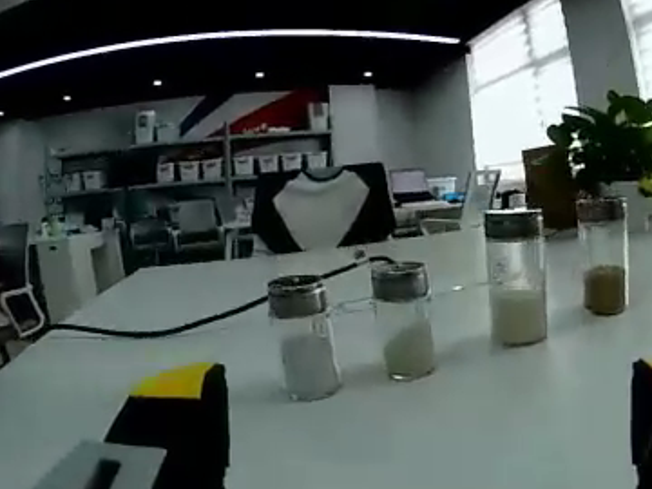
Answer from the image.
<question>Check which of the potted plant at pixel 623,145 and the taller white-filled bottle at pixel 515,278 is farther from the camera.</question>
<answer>The potted plant</answer>
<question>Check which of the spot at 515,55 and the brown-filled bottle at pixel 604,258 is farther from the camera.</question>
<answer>The spot at 515,55</answer>
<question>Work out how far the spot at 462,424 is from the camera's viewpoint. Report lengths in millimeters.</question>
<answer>209 mm</answer>
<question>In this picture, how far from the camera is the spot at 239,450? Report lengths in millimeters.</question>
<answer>214 mm</answer>
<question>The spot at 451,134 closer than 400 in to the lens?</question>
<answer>Yes</answer>
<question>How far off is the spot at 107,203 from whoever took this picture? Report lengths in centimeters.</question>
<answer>450 cm</answer>
